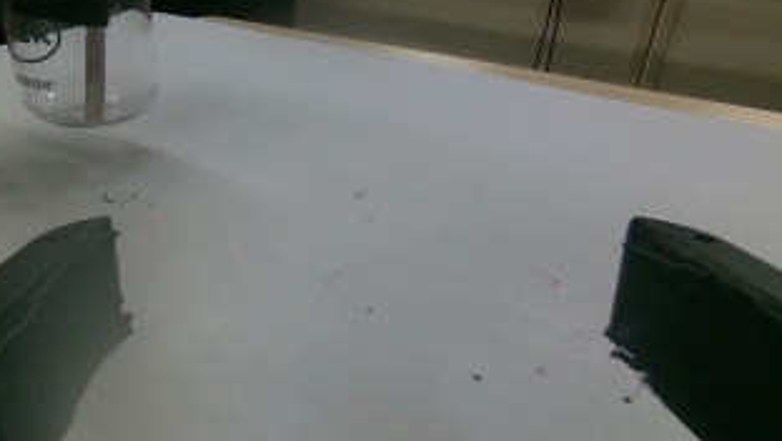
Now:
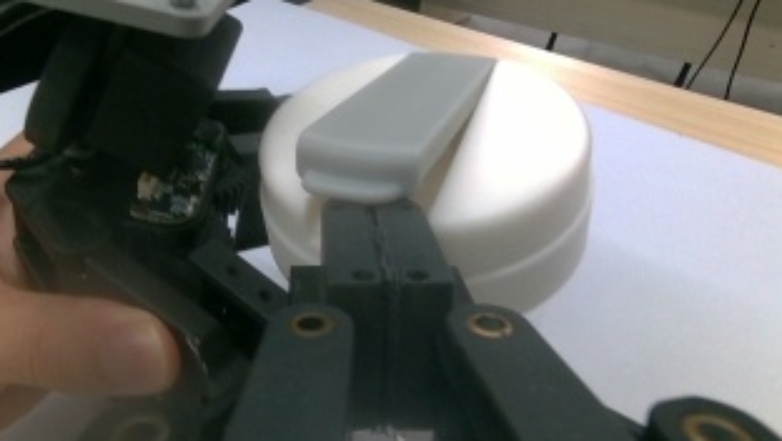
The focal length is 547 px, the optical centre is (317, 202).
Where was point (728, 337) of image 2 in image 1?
[429, 134]
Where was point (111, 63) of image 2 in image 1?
out of view
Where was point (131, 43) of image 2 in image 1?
out of view
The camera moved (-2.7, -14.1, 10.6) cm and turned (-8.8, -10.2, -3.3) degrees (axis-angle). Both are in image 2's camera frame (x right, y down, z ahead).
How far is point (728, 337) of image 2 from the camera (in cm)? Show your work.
Same point in image 1: (429, 134)
Lens distortion: small
Without the rotation = (429, 134) rotated by (8.8, 10.2, 3.3) degrees = (548, 50)
Parallax in y = 50 - 337 = -287 px
Pixels from centre = 50 - 202 = -152 px
Depth = (focal length · move down - pixels from centre · move ahead) / parallax = (547 · (-14.1) - (-152) · 10.6) / (-287) = (-7712.7 - (-1611.2)) / (-287) = -6101.5 / (-287) = 21.3 cm
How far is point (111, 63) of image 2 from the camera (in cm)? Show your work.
Same point in image 1: out of view, so can't triangulate
Depth by eye ≈ 11.0 cm
